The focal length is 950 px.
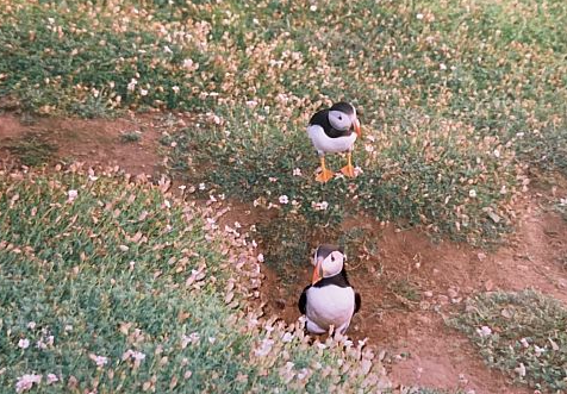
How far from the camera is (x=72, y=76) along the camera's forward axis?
3899mm

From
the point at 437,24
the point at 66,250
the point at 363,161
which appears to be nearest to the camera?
the point at 66,250

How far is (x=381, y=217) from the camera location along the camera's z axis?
3840 mm

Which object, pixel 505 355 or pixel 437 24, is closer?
pixel 505 355

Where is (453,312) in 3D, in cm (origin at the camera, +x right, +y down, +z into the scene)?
(65, 44, 364)

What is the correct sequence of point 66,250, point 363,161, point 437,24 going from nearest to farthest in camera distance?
1. point 66,250
2. point 363,161
3. point 437,24

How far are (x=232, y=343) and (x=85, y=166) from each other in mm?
968

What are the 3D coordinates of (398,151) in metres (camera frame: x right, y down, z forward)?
(0.48, -0.19, 4.03)

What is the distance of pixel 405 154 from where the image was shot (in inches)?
158

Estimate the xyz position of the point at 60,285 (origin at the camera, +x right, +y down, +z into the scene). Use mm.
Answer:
(-732, 289, 3122)

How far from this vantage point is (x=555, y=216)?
4056 millimetres

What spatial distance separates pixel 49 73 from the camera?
3870mm

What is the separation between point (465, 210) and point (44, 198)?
1.68 metres

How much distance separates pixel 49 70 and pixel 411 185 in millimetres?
1552

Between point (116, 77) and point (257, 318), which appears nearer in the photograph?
point (257, 318)

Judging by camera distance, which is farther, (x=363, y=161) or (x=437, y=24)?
(x=437, y=24)

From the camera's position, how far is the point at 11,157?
3.56 meters

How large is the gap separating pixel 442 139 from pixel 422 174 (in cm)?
23

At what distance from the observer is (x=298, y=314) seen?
3470 millimetres

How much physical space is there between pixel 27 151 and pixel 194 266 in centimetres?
78

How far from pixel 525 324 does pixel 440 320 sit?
326 millimetres

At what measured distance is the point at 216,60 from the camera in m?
4.16

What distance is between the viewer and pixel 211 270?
3.46 metres
